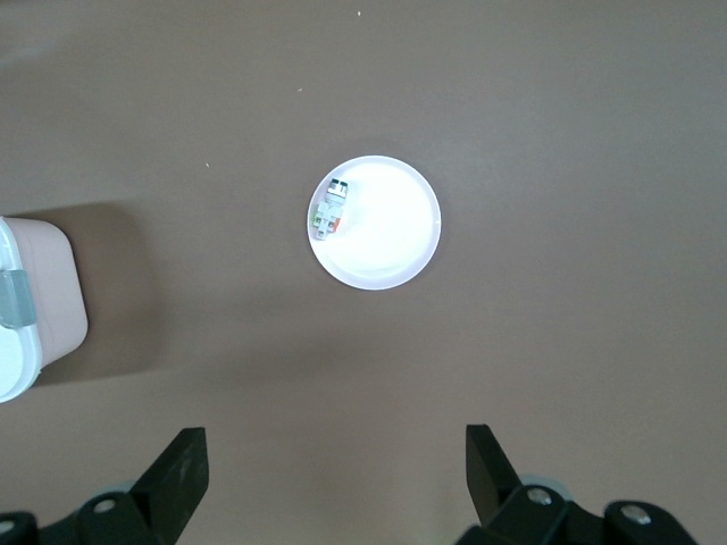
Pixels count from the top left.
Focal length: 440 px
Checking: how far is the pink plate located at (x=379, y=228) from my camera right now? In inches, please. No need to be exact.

24 inches

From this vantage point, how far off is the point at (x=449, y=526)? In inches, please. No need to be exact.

27 inches

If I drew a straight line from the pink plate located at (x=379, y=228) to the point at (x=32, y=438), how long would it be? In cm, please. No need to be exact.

63 centimeters

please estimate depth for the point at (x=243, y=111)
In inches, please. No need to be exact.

24 inches

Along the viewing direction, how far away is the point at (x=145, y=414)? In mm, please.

667 millimeters

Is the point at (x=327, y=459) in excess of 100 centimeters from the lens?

no

